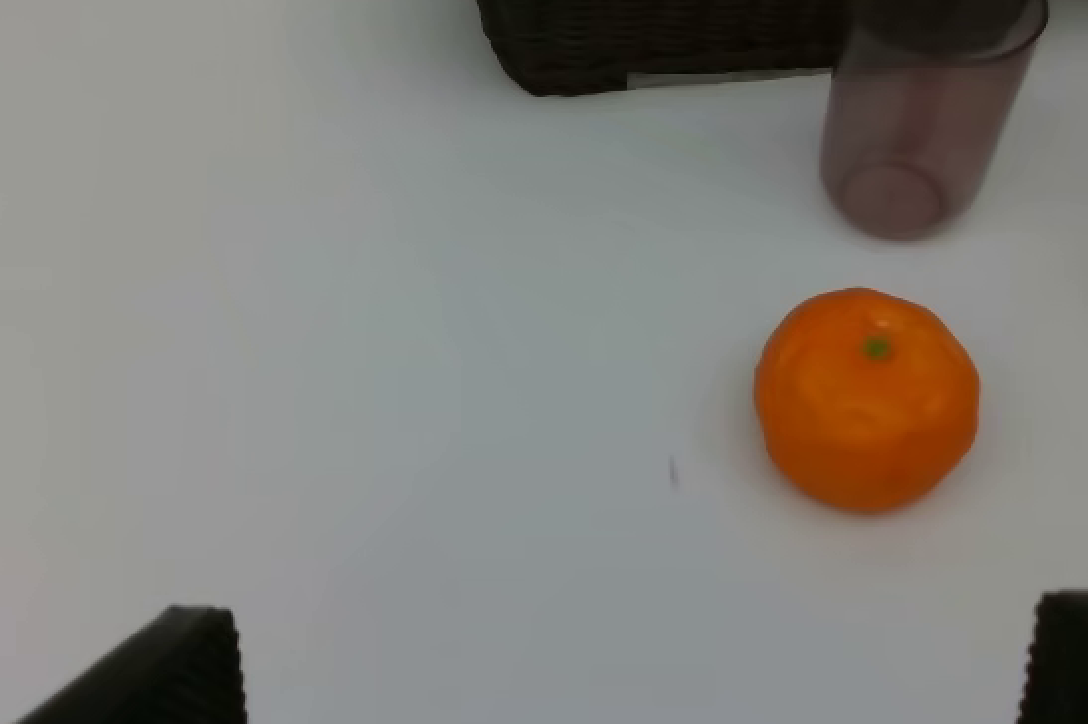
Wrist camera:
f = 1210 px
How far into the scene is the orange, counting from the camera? 39 cm
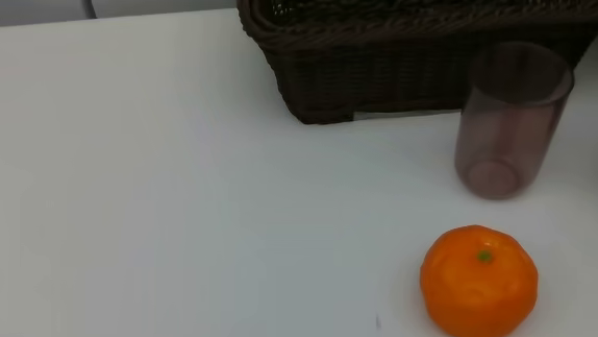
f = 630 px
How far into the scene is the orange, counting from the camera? 39 cm
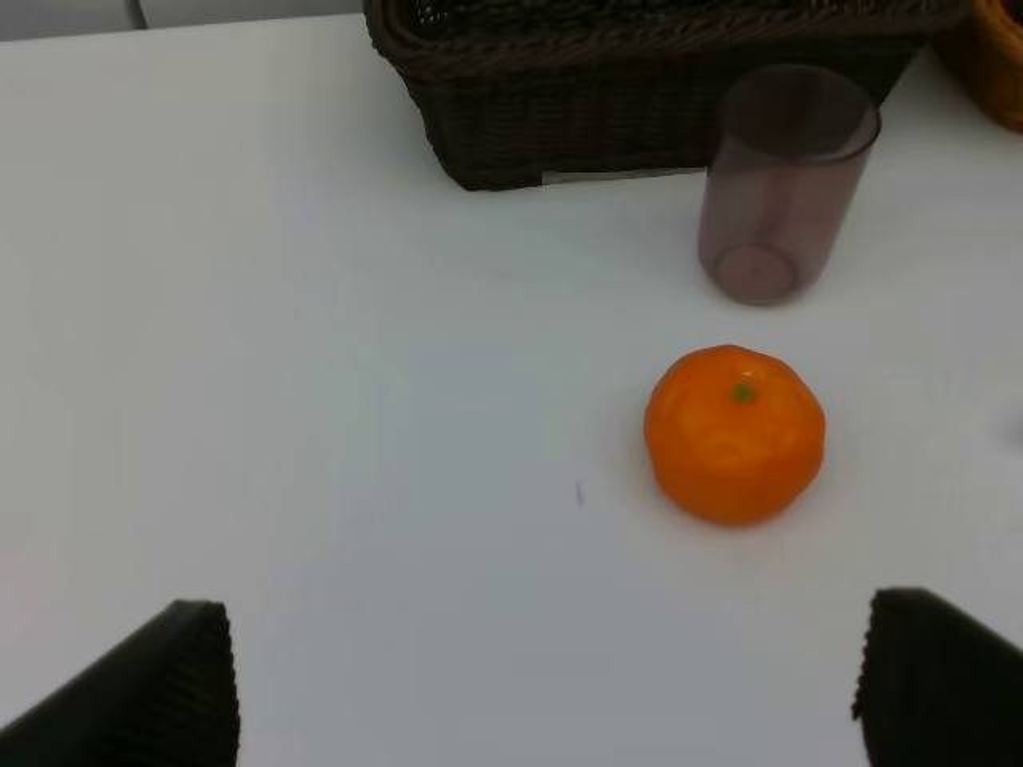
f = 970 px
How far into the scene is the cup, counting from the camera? 43 cm
